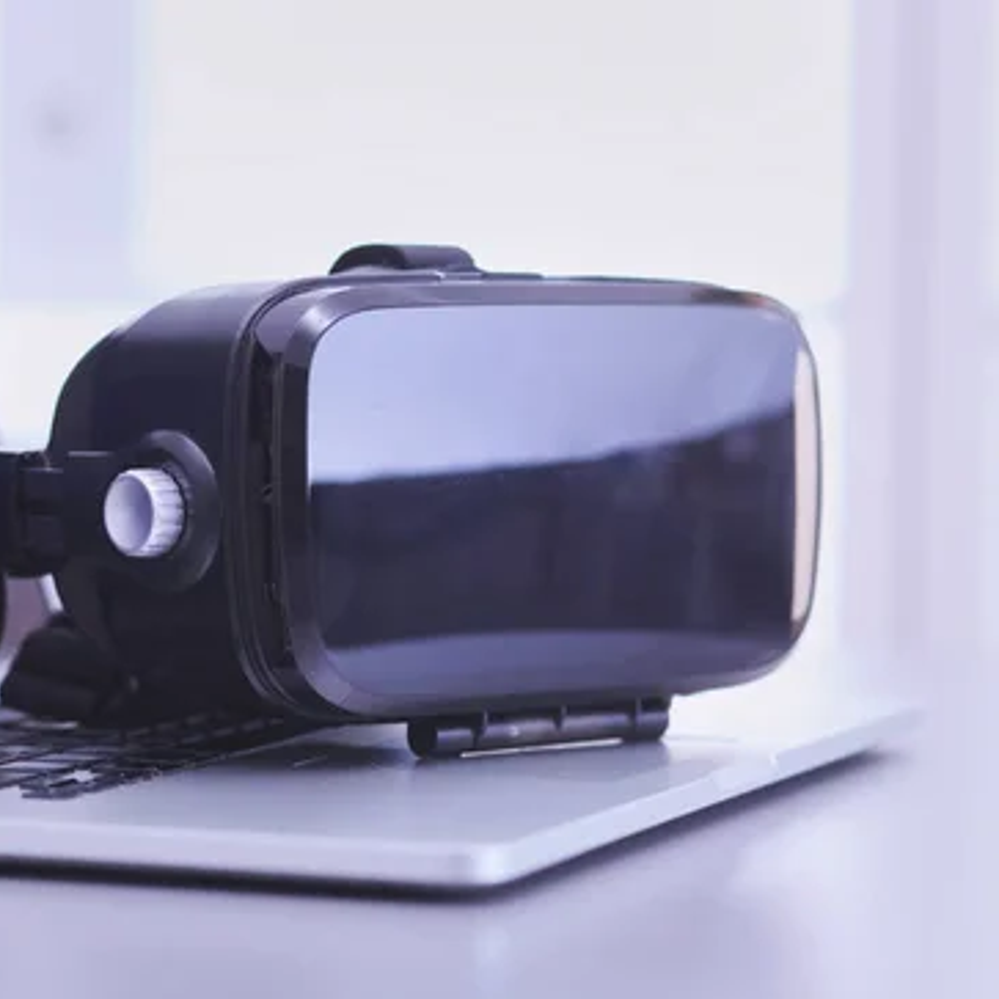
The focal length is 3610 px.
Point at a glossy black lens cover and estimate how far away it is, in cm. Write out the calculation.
Location: (535, 496)
Opposite edges: (254, 529), (815, 463)
Apparent size = √((815 - 254)² + (529 - 463)²) = 565 px
Actual size ≈ 17.0 cm
Distance from the camera = focal length · actual size / apparent size = 3610 · 17.0 / 565 = 108.6 cm
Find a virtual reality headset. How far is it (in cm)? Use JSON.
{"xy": [359, 510], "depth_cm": 104.0}
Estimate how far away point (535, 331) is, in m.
1.089
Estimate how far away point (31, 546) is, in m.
1.146
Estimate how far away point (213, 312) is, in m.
1.075
